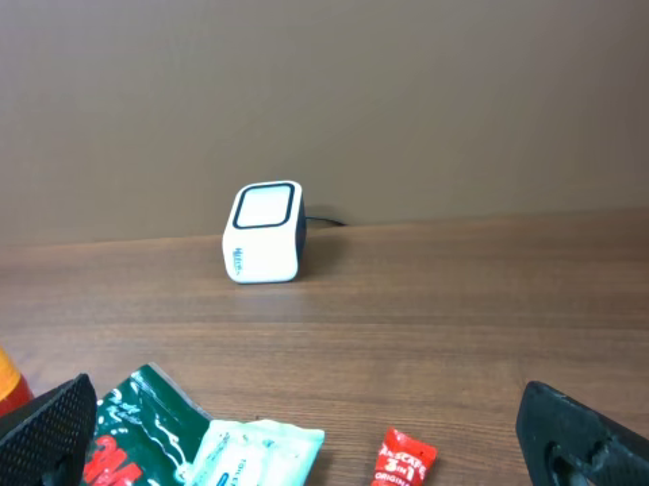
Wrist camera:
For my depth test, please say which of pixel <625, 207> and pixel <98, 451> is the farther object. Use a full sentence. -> Comparing pixel <98, 451> and pixel <625, 207>, the more distant object is pixel <625, 207>.
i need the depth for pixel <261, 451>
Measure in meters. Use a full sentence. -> The camera is separated from pixel <261, 451> by 0.276 metres.
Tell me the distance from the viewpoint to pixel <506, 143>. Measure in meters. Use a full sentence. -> The range from the camera to pixel <506, 143> is 0.568 metres.
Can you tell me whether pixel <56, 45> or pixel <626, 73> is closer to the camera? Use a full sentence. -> Out of pixel <56, 45> and pixel <626, 73>, closest to the camera is pixel <626, 73>.
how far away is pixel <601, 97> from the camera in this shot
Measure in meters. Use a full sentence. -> Relative to the camera, pixel <601, 97> sits at a depth of 0.527 metres.
